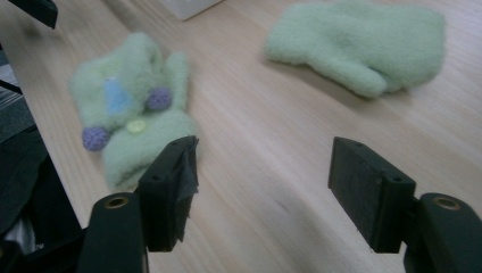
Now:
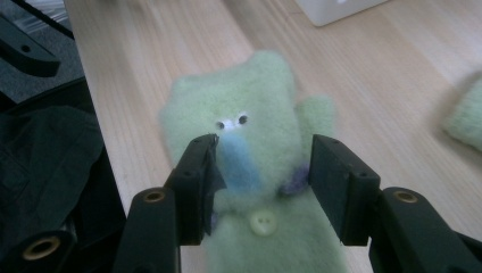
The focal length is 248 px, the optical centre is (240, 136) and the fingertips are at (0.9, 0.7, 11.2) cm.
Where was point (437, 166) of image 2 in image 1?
[263, 79]
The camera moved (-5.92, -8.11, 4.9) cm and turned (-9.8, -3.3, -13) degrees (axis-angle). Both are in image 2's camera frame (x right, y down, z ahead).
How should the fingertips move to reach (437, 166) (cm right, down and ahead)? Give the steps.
Same point in image 1: (263, 79)
Lens distortion: small
Corrected for the turn = (263, 79) rotated by (9.8, 3.3, 13) degrees = (297, 41)
Shift in x = 297 - 437 = -140 px
Pixels from centre = 297 - 240 = 57 px
Depth = (focal length * move right - pixels from centre * move ahead) / shift = (248 * (-5.92) - 57 * 4.9) / (-140) = (-1468.16 - 279.3) / (-140) = -1747.46 / (-140) = 12.5 cm
Right of the camera = (x - centre x) * depth / focal length = (437 - 240) * 12.5 / 248 = 9.9 cm
Down from the camera = (y - centre y) * depth / focal length = (166 - 136) * 12.5 / 248 = 1.5 cm
From the fingertips = (right, down, depth) - fingertips = (9.9, 1.5, 12.5) - (0.9, 0.7, 11.2) = (9.0, 0.8, 1.3) cm
Between the fingers? no
